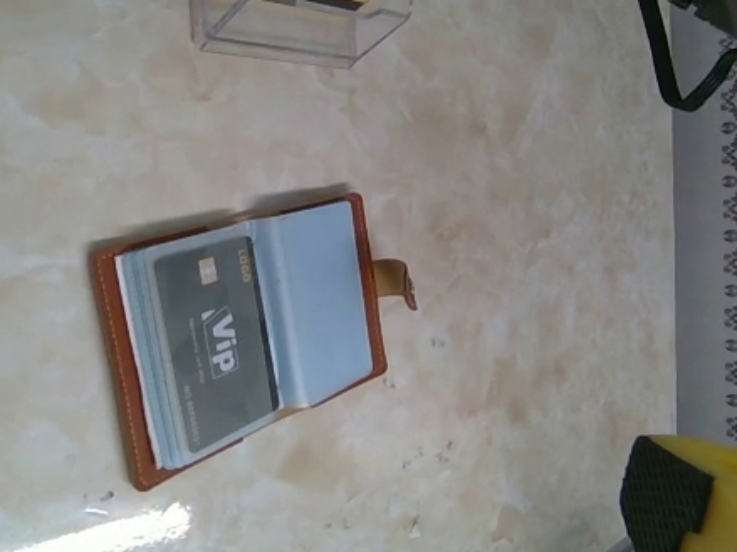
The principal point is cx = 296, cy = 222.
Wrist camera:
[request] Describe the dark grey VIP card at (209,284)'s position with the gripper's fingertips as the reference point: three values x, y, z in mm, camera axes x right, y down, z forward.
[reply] (-39, -7, 199)
